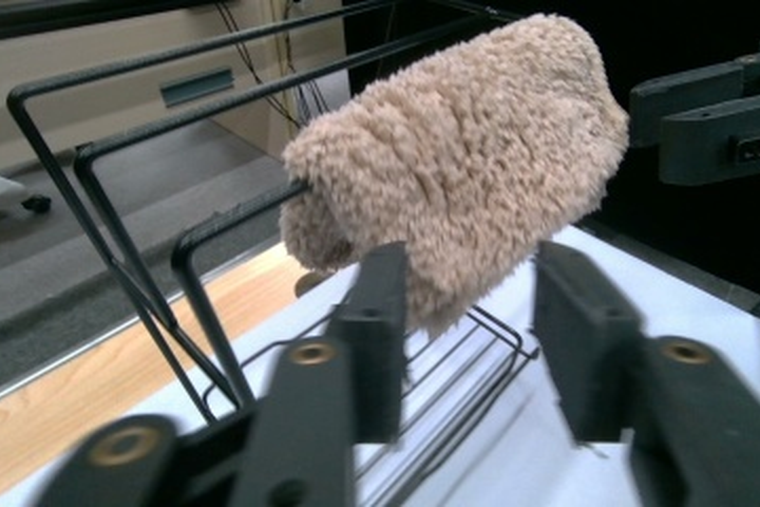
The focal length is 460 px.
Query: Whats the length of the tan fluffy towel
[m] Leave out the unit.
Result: 0.13
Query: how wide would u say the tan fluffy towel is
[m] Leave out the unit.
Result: 0.07
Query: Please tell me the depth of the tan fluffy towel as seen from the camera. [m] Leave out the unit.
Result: 0.14
